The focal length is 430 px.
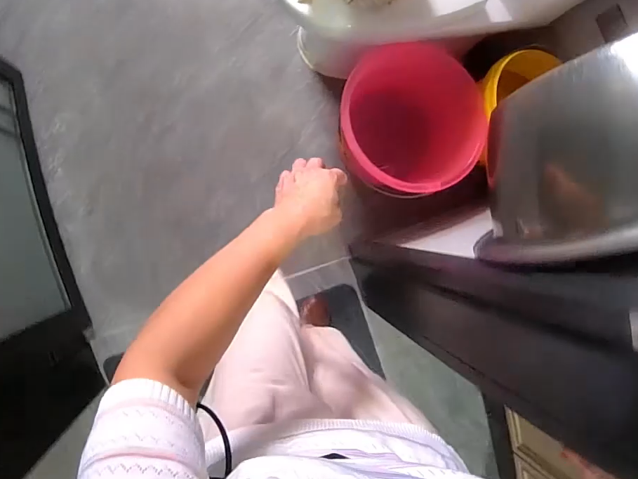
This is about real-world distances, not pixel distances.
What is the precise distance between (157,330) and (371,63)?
749mm

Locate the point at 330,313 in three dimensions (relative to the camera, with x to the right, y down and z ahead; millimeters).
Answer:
(32, 202, 1166)

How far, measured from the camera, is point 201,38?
1105 millimetres

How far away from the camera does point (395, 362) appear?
1.303 metres

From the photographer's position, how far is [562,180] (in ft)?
1.503

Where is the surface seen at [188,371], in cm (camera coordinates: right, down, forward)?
(-10.0, 10.3, 31.2)

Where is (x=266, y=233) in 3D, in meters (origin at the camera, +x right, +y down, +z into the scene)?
(-0.050, -0.006, 0.410)

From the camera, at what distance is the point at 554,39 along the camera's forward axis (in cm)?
92.0

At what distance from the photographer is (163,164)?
3.683 ft

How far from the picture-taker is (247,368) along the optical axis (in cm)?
56.1

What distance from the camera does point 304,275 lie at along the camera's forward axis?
1.181 meters

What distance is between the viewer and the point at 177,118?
1.112 meters

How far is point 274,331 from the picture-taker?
0.636 m
